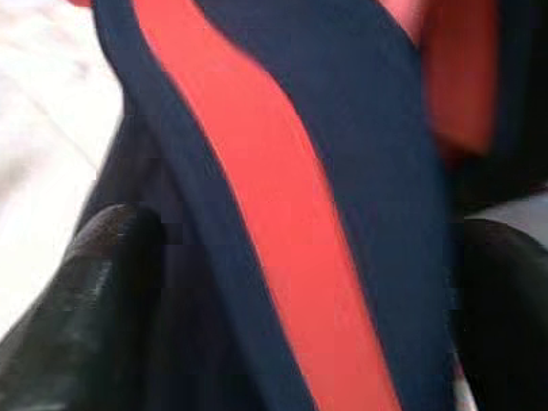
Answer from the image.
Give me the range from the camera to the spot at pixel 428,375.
Seen from the camera, the spot at pixel 428,375 lies at a depth of 8.0 cm.

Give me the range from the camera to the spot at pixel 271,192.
Seen from the camera, the spot at pixel 271,192 lies at a depth of 7.8 cm.

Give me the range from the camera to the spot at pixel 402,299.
Seen from the camera, the spot at pixel 402,299 lies at a depth of 8.1 cm.

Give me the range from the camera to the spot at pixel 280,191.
Seen from the camera, the spot at pixel 280,191 lies at a depth of 7.8 cm.

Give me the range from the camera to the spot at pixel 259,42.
Seen from the camera, the spot at pixel 259,42 lies at a depth of 8.8 cm.

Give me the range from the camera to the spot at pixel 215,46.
Seen from the camera, the spot at pixel 215,46 lies at a depth of 8.5 cm.

